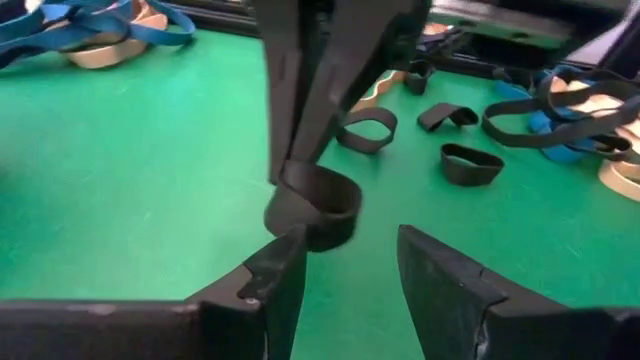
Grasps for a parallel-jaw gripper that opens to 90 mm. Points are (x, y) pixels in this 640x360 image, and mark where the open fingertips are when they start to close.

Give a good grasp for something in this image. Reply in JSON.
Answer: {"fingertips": [[426, 104], [453, 136]]}

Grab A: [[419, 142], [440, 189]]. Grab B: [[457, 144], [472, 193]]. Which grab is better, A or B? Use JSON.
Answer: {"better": "B", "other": "slips"}

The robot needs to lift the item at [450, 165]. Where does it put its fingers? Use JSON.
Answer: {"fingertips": [[414, 154], [517, 181]]}

